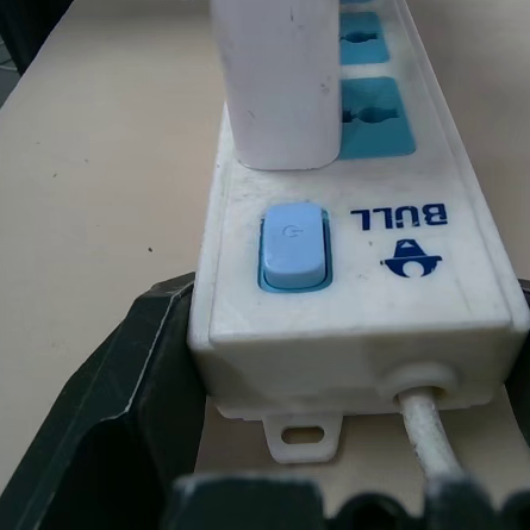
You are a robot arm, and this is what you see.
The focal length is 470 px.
Operator: What gripper opening do I need for the blue switch at (294, 247)?
Robot: ~1.2 cm.
Operator: Quick check: how far is the charger at (275, 54) from the blue switch at (294, 247)?
Robot: ~3.4 cm.
